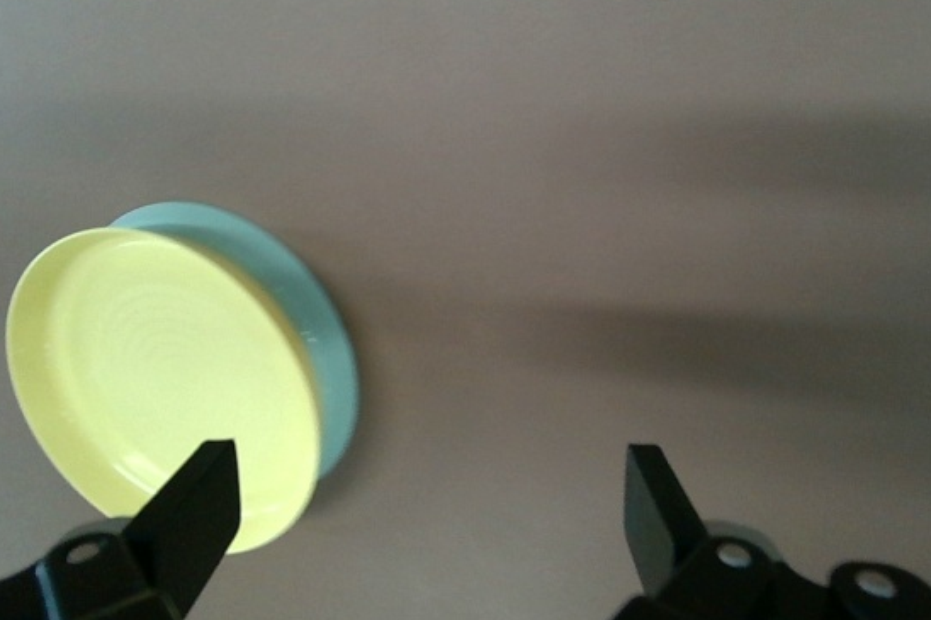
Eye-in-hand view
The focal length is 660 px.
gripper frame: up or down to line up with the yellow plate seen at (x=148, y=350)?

It's down in the gripper's frame.

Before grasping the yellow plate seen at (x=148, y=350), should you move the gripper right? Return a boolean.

False

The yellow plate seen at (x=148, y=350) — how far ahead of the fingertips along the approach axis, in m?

Something like 0.179 m.

